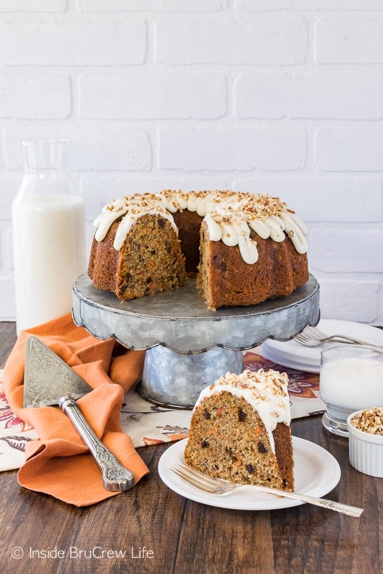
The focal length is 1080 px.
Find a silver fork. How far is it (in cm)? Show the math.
Location: (230, 487)
Opposite edges: (173, 470), (362, 510)
Apparent span = √((362 - 173)² + (510 - 470)²) = 193 px
Physical span ≈ 17.8 cm
Distance = focal length · physical span / apparent span = 1080 · 17.8 / 193 = 99.6 cm
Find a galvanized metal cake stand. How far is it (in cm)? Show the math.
Location: (189, 333)
Opposite edges: (78, 325), (317, 321)
Apparent span = √((317 - 78)² + (325 - 321)²) = 239 px
Physical span ≈ 25.7 cm
Distance = focal length · physical span / apparent span = 1080 · 25.7 / 239 = 116.1 cm
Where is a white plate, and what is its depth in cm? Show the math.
Location: (249, 497)
Opposite edges: (166, 483), (339, 476)
Apparent span = √((339 - 166)² + (483 - 476)²) = 173 px
Physical span ≈ 16.1 cm
Distance = focal length · physical span / apparent span = 1080 · 16.1 / 173 = 100.5 cm
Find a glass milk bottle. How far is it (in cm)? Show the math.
Location: (46, 235)
Opposite edges: (43, 321), (48, 139)
Apparent span = √((48 - 43)² + (321 - 139)²) = 182 px
Physical span ≈ 23.4 cm
Distance = focal length · physical span / apparent span = 1080 · 23.4 / 182 = 138.9 cm
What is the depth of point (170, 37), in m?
1.476
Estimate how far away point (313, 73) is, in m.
1.480
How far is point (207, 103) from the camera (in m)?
1.498
